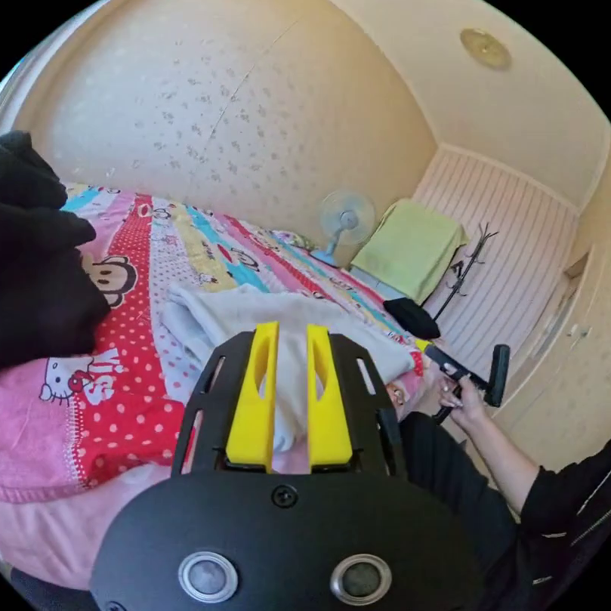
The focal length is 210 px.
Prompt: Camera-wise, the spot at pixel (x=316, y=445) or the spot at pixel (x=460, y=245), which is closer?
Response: The spot at pixel (x=316, y=445)

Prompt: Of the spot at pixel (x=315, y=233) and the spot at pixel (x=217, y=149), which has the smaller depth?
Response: The spot at pixel (x=217, y=149)

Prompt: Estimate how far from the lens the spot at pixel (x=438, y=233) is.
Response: 2.05 meters

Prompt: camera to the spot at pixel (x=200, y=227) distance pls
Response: 0.93 meters

